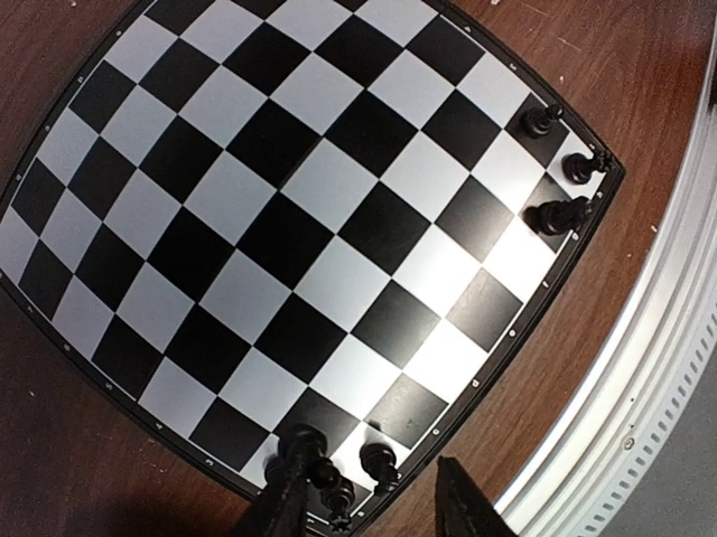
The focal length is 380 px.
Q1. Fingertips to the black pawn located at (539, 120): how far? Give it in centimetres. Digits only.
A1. 17.4

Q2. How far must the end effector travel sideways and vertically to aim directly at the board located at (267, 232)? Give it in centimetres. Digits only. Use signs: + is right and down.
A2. [-4.6, -3.9]

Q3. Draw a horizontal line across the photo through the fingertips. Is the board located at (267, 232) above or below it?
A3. above

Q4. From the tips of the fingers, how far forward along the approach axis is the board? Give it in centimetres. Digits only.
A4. 9.1

